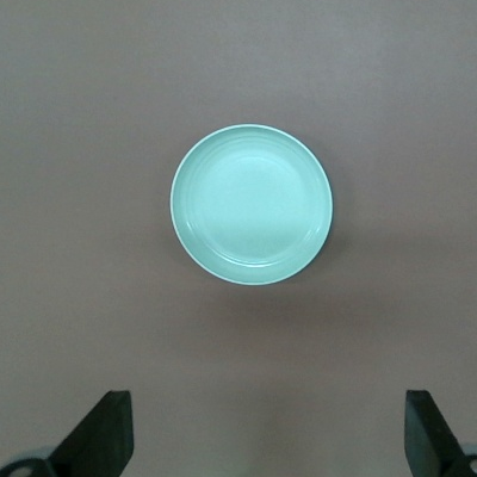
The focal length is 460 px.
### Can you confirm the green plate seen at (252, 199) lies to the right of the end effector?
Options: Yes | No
No

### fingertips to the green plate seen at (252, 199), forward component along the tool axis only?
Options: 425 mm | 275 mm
425 mm

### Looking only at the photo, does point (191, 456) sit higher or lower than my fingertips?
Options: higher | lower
lower

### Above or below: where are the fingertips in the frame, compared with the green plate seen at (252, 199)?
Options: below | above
below

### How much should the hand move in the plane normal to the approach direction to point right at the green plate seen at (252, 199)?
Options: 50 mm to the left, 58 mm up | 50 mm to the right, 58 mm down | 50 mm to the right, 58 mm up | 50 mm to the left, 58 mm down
50 mm to the left, 58 mm up

